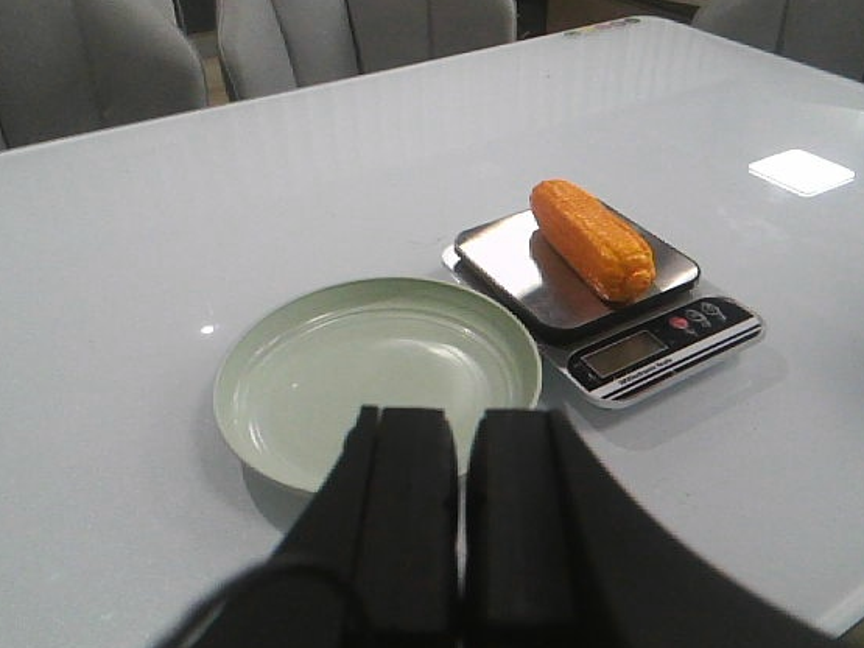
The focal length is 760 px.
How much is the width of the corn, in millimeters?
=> 47 mm
